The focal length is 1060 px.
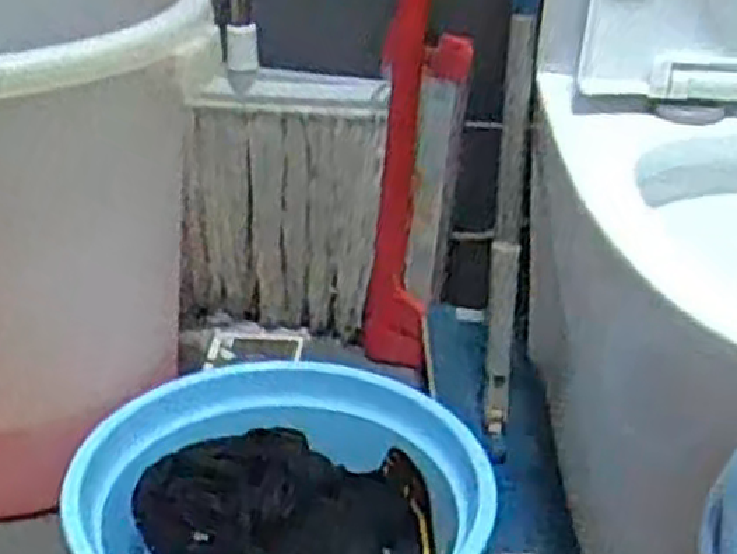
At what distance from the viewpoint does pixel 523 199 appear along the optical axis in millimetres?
1324

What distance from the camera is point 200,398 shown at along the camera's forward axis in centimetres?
106.3

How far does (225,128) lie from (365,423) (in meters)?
0.456

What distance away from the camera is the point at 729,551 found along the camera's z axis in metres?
0.541

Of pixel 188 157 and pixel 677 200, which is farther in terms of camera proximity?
pixel 188 157

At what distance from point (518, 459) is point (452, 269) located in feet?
1.059

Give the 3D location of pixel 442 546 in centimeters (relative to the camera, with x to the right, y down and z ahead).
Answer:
(7.4, 27.1, 105.0)

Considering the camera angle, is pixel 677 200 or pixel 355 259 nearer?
pixel 677 200

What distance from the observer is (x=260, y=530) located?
0.928 meters

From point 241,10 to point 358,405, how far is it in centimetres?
55.6

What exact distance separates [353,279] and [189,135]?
0.279 metres

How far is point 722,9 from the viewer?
38.39 inches

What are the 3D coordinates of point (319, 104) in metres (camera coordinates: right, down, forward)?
(-0.060, -0.205, 1.294)

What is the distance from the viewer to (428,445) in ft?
3.499

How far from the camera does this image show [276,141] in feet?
4.381

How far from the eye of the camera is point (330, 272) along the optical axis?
4.613 feet

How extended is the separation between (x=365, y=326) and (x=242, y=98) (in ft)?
1.118

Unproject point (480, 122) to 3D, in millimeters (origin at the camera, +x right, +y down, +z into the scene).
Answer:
(140, -193, 1364)

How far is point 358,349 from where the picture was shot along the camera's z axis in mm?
1438

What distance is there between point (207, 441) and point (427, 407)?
22.3 centimetres
